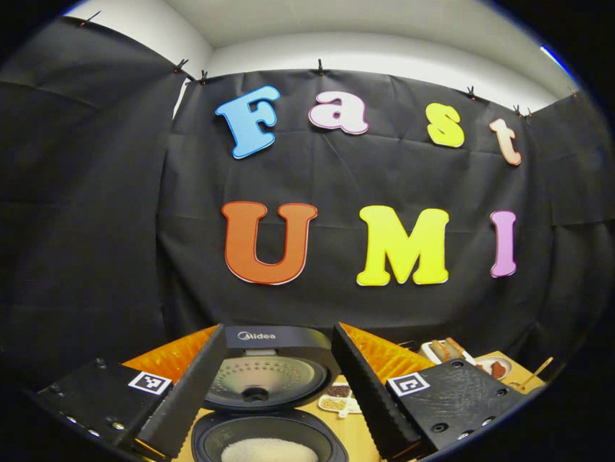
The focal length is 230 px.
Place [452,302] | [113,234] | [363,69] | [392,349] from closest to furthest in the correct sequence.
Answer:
[392,349], [113,234], [452,302], [363,69]

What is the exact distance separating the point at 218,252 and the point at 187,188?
0.286 meters

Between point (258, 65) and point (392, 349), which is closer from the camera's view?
point (392, 349)

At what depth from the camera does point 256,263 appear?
2.309ft

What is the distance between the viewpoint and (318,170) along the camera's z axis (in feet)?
2.395

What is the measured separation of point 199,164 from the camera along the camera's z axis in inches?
29.06

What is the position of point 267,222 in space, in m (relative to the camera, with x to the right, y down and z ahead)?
(-0.126, -0.029, 0.718)

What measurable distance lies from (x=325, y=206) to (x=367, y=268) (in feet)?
0.831

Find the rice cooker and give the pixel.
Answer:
[268,412]

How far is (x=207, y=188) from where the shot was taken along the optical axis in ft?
2.408

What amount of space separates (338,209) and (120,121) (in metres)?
0.834

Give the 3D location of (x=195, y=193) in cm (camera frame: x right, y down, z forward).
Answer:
(-39.0, -14.6, 72.3)

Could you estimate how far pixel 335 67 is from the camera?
76.9 centimetres

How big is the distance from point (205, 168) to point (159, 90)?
461 mm

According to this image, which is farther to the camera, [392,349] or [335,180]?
[335,180]

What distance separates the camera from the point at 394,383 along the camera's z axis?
0.068 m

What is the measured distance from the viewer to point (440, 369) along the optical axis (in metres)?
0.069

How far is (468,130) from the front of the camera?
2.213 feet
